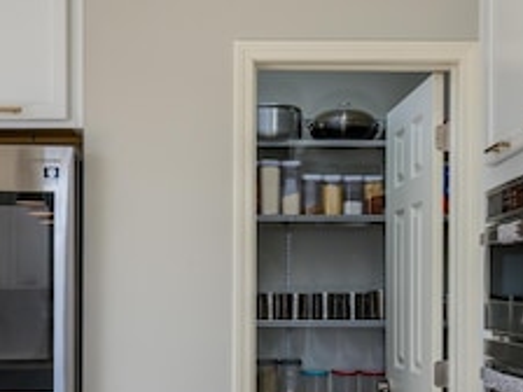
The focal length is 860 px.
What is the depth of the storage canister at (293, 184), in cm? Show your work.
Endpoints: (292, 160), (292, 216)
Physical size ≈ 27.7 cm
Size in the image = 216 - 160 = 56 px
Distance from the camera = focal length * physical size / size in the image = 860 * 27.7 / 56 = 425.4 cm
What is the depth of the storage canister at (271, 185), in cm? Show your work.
Endpoints: (269, 160), (269, 216)
Physical size ≈ 27.0 cm
Size in the image = 216 - 160 = 56 px
Distance from the camera = focal length * physical size / size in the image = 860 * 27.0 / 56 = 414.6 cm
